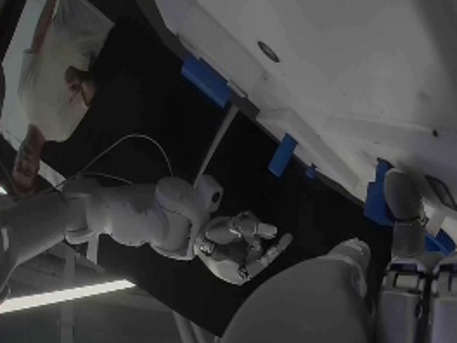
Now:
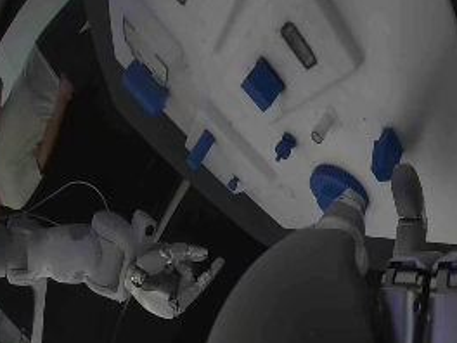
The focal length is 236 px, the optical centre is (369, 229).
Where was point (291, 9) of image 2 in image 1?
[451, 180]
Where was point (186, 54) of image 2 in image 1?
[267, 73]
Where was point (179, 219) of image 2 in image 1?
[233, 136]
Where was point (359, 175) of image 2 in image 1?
[456, 240]
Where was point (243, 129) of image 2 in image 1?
[334, 147]
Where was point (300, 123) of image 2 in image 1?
hidden
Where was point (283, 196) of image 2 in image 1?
[363, 190]
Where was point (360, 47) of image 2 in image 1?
out of view
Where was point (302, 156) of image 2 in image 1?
hidden
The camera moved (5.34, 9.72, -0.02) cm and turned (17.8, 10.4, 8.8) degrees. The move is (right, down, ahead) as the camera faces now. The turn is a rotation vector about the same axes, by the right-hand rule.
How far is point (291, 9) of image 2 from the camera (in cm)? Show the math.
Match in image 1: (451, 180)
Lens distortion: too large to triangulate
Depth by eye ≈ 9.4 cm
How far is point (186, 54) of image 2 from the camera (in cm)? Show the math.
Match in image 1: (267, 73)
Lens distortion: too large to triangulate
Depth by eye ≈ 15.3 cm
